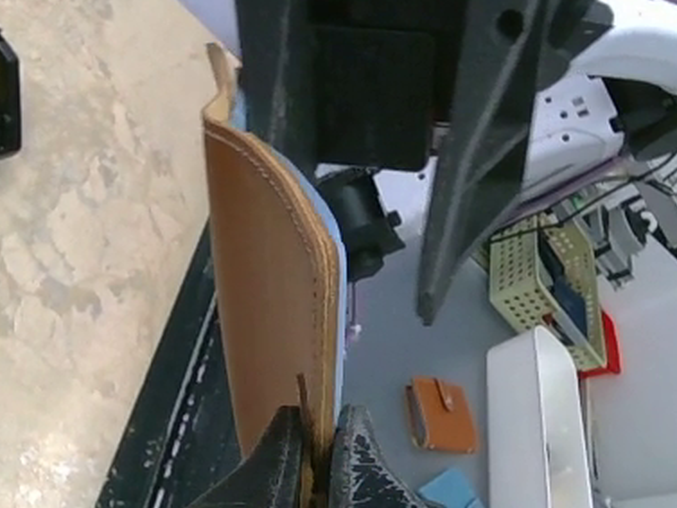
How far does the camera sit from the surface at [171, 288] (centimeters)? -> It's roughly 58.1 cm from the lens.
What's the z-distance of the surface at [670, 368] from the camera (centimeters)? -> Depth: 296.6 cm.
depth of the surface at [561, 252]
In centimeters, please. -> 115.7 cm, roughly.
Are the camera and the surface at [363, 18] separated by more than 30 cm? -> Nope.
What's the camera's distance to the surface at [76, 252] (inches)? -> I'd say 20.7 in.
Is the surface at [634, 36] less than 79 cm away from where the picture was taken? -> Yep.
